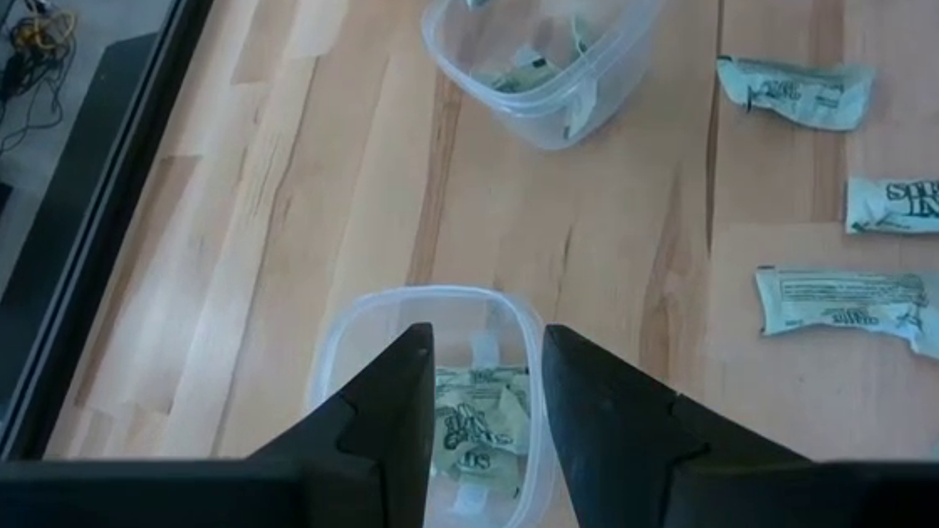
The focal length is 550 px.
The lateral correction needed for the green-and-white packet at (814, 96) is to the right.
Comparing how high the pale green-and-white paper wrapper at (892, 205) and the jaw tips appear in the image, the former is higher.
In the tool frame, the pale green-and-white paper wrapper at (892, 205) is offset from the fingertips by 14 cm to the right, 1 cm up and 8 cm forward.
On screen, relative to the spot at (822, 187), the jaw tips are lower.
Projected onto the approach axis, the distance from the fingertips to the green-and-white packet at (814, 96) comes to 11 cm.
